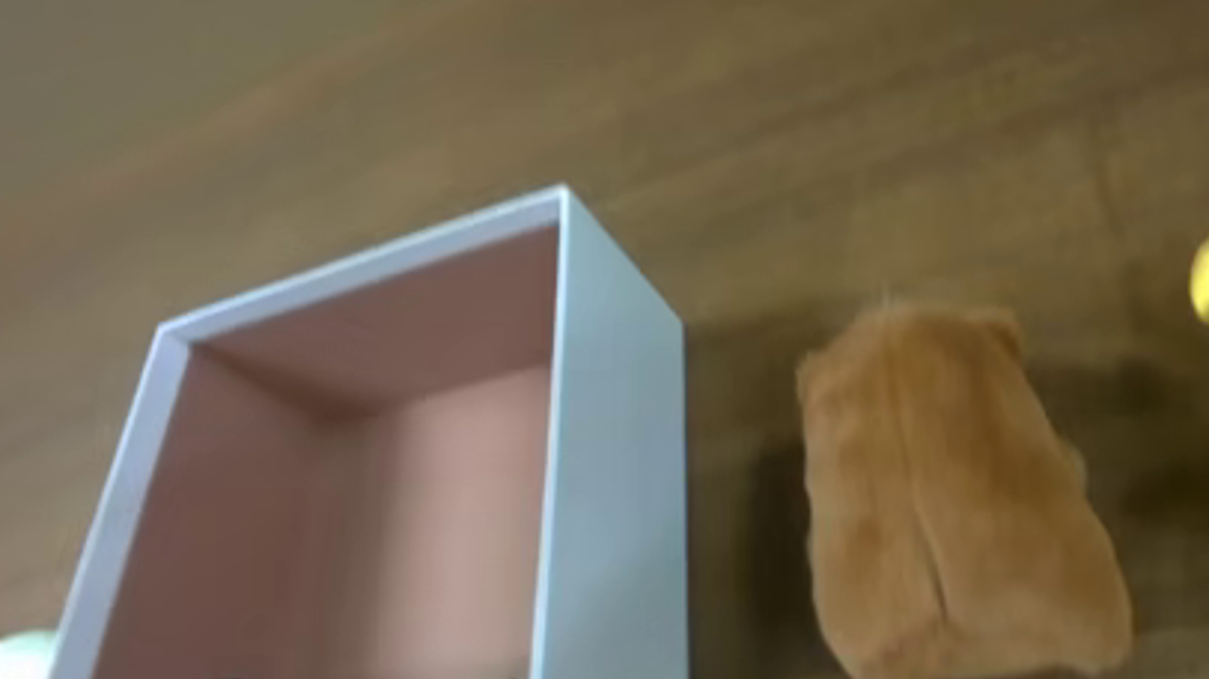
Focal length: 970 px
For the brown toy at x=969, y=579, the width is 2.8 in.
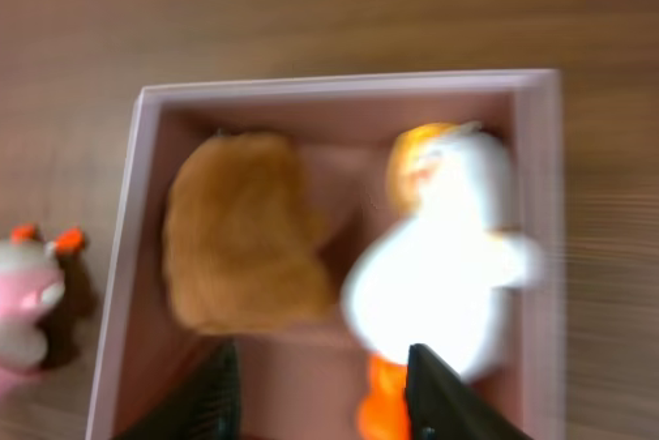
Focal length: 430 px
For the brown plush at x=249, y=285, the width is 3.3 in.
